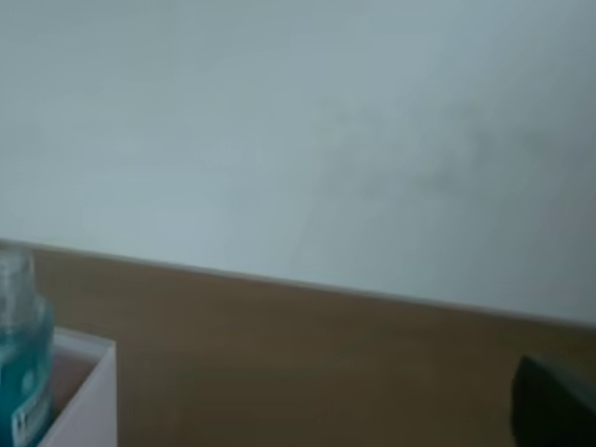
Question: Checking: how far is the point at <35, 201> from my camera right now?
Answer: Approximately 25.6 inches

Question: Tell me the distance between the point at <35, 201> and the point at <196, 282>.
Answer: Approximately 8.5 inches

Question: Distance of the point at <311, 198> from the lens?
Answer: Approximately 25.0 inches

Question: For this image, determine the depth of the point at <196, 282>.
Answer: Approximately 25.5 inches

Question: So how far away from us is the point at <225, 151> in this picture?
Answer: Approximately 24.3 inches

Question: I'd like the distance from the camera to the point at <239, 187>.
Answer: Approximately 24.9 inches

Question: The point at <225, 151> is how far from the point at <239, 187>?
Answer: Approximately 1.7 inches

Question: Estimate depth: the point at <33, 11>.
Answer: Approximately 22.1 inches

